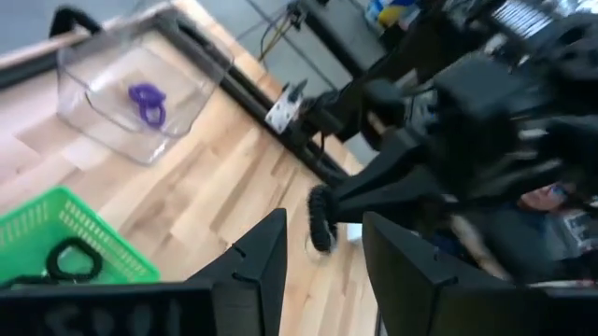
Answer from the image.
What is the true 3D distance from the black keychain located at [320, 219] to the point at [351, 88]?
16.2 in

Would you say the point at [351, 88] or the black keychain located at [320, 219] is farther from the camera?
The point at [351, 88]

For this photo, is the point at [191, 30] or the point at [372, 265] closer to the camera?
The point at [372, 265]

Pick the nearer of the point at [286, 297] and the point at [218, 62].
The point at [286, 297]

Could you work out the distance between the point at [372, 265] and the point at [286, 297]?
18.3 in

Is the point at [263, 133] out past 50 in from the camera? (Y/N)
N

If you stretched a string from the point at [191, 30] straight to the point at [218, 62], how long would it be?
3.4 in

Depth of the point at [250, 85] from the viewer?
27.4 in

